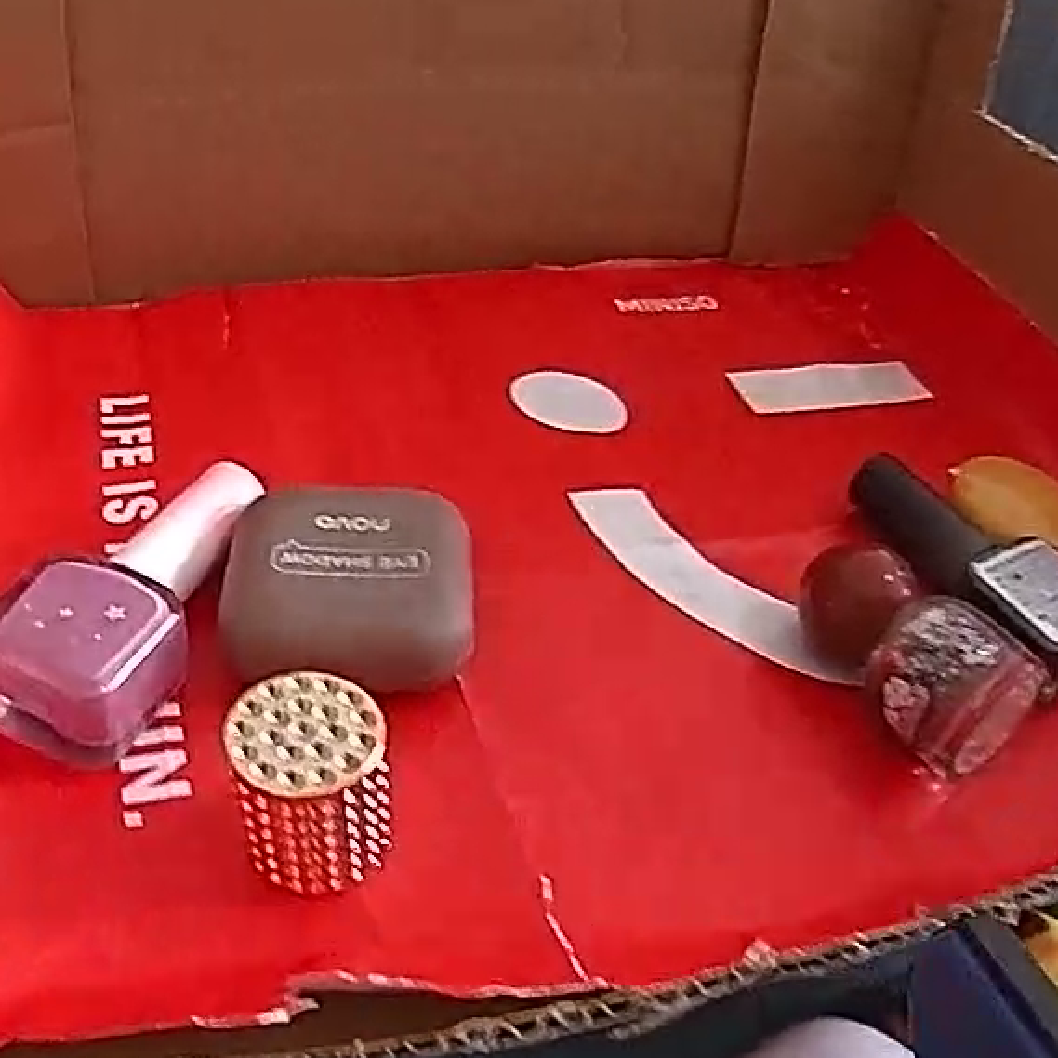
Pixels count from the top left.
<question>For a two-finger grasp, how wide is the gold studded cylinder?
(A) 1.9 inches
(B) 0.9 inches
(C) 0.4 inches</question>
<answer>(B) 0.9 inches</answer>
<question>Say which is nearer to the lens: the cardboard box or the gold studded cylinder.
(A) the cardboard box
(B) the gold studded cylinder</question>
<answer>(B) the gold studded cylinder</answer>
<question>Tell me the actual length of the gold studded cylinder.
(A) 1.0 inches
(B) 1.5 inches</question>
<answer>(B) 1.5 inches</answer>
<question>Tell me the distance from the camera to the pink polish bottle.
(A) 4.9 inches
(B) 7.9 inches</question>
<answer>(B) 7.9 inches</answer>
